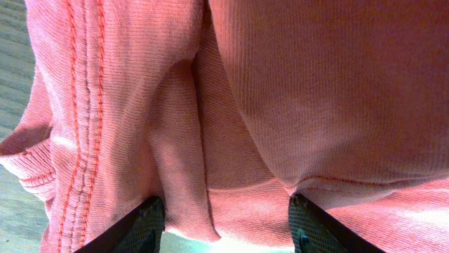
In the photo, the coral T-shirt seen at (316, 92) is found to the right of the gripper.
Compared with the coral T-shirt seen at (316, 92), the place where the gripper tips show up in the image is lower.
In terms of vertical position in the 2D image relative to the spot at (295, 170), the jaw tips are further down.
